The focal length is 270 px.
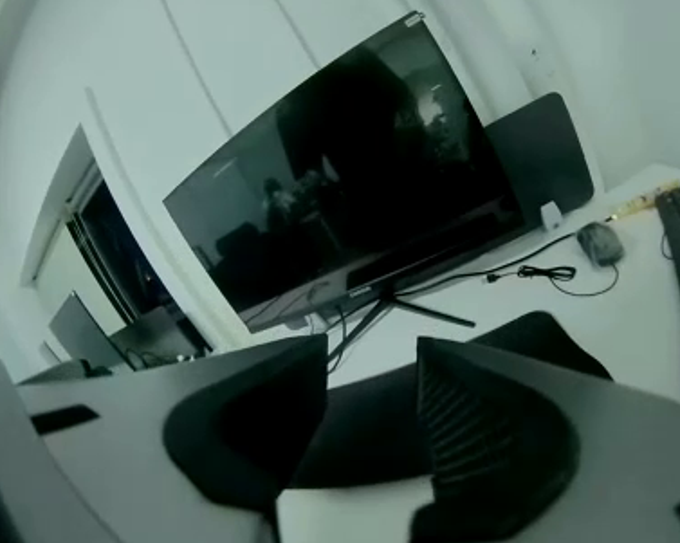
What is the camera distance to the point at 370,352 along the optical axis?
532 mm

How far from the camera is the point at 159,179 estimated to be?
0.797 m

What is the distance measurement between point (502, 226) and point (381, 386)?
0.323 m

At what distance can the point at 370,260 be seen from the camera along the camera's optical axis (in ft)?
1.581

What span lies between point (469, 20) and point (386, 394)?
748 millimetres

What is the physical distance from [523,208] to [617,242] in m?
0.199

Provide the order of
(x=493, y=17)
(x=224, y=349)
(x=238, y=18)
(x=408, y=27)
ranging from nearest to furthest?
1. (x=408, y=27)
2. (x=493, y=17)
3. (x=238, y=18)
4. (x=224, y=349)

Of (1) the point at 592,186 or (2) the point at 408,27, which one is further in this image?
(1) the point at 592,186

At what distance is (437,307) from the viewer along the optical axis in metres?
0.522

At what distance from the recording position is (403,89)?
0.326 meters

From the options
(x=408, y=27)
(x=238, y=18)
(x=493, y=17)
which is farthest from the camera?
(x=238, y=18)

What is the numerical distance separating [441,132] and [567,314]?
0.323 metres

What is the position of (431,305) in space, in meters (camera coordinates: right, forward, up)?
(0.182, 0.536, -0.073)

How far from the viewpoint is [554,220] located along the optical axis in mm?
449

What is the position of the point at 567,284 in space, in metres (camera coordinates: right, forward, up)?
(0.351, 0.350, -0.037)

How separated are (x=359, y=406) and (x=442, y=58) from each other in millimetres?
539

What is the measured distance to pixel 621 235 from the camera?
0.320m

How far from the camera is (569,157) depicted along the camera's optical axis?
386 millimetres

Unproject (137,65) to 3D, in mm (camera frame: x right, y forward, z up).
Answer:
(-690, 633, 615)

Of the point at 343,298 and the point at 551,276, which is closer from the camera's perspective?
the point at 551,276

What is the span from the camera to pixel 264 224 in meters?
0.505

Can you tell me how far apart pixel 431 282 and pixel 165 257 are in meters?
0.889

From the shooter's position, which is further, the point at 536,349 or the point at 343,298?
the point at 343,298
